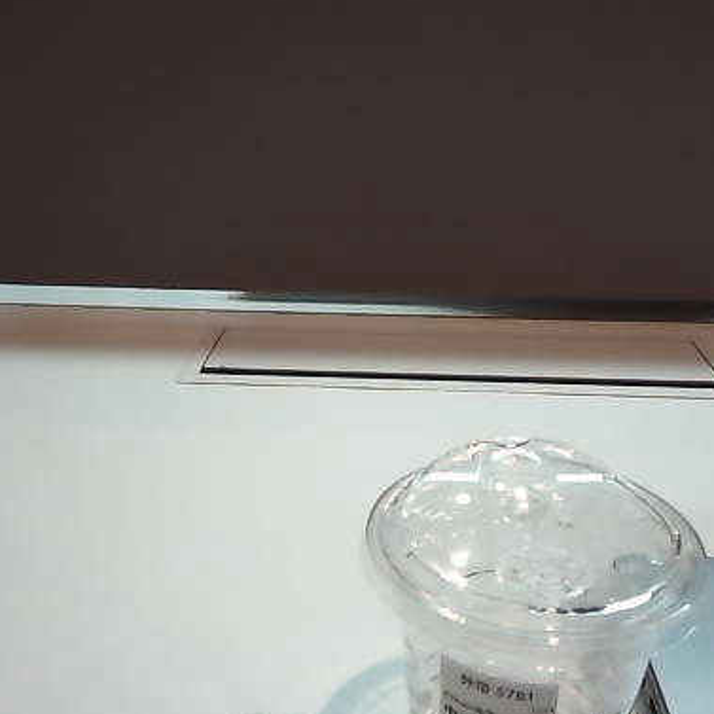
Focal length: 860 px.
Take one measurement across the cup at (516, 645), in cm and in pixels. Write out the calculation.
Physical size ≈ 7.6 cm
Edges: (385, 583), (631, 701)
Size in the image = √((631 - 385)² + (701 - 583)²) = 273 px
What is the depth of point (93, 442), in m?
0.538
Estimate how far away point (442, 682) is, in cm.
23.4
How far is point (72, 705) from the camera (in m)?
0.337
